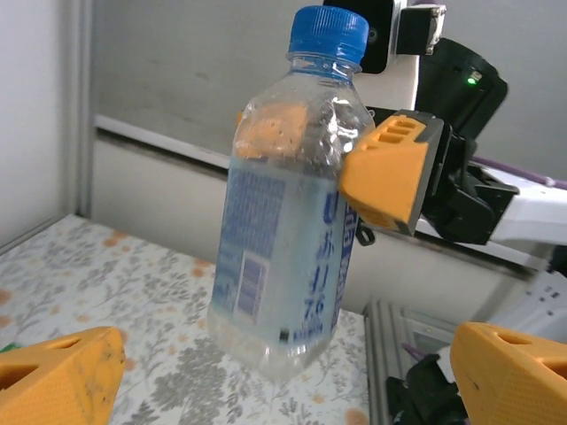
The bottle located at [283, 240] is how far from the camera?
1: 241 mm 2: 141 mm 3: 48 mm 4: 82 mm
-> 2
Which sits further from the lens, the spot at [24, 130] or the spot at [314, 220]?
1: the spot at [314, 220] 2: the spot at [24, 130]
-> 2
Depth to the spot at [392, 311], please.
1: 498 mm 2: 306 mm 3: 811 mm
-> 3
